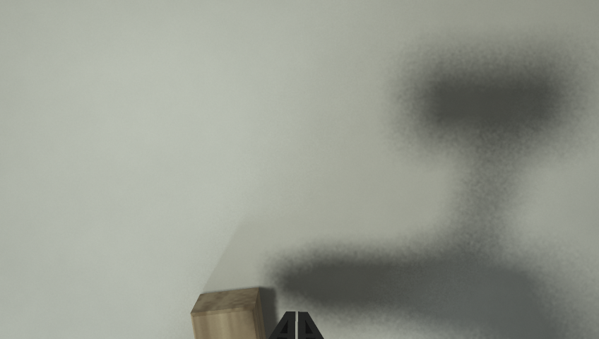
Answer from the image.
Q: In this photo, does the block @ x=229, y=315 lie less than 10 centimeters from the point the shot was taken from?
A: No
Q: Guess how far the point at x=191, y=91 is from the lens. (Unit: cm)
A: 20.8 centimeters
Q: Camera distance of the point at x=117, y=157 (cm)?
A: 21.3 centimeters
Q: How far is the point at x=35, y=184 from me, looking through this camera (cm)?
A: 21.5 centimeters
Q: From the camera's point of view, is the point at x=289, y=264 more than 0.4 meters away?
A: No
